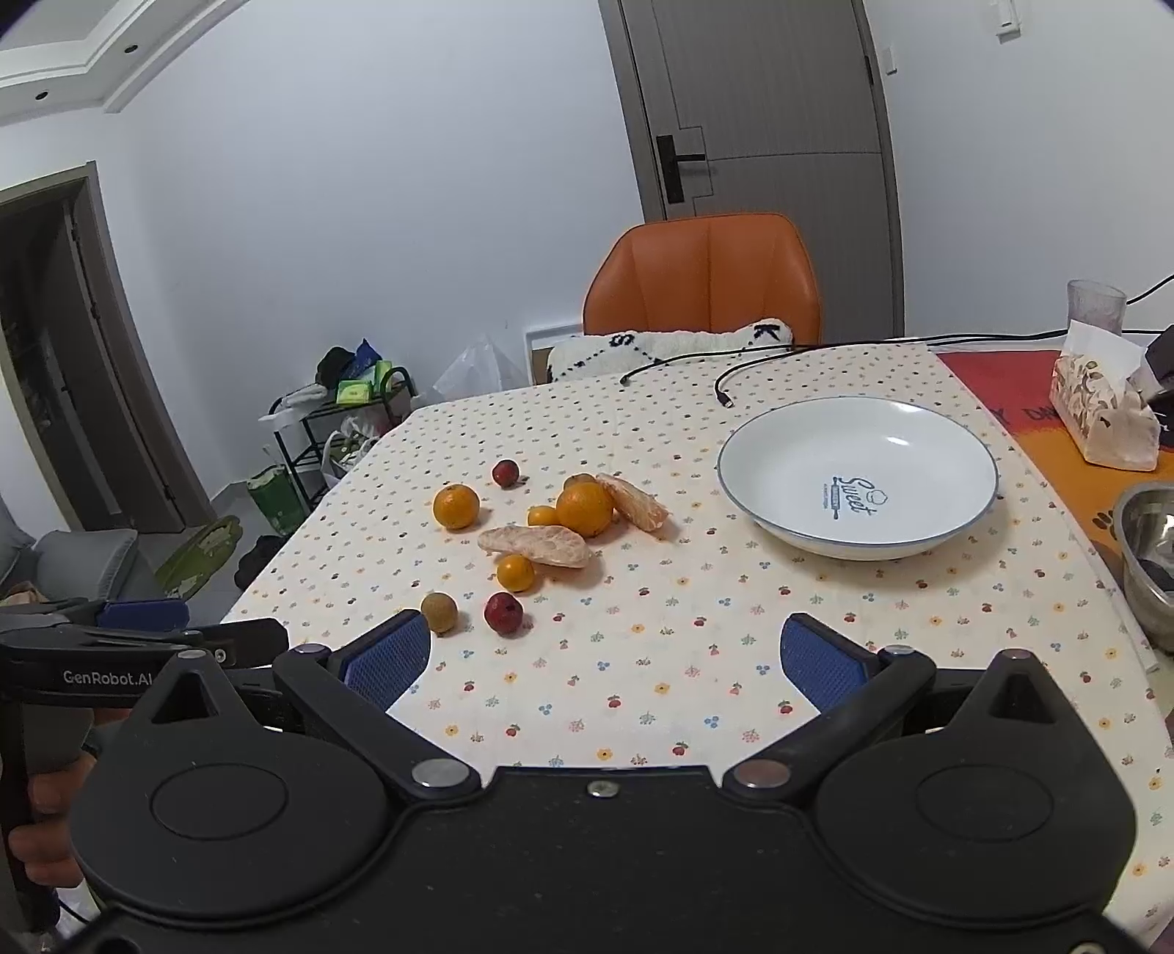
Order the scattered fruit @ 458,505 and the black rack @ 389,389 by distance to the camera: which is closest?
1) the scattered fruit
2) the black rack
1) the scattered fruit
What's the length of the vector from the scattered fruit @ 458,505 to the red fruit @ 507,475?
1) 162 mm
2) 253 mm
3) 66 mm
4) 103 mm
3) 66 mm
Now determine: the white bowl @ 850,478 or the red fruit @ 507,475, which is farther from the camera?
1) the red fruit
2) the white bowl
1) the red fruit
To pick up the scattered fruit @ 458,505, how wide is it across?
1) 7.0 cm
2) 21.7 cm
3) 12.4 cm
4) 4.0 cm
4) 4.0 cm
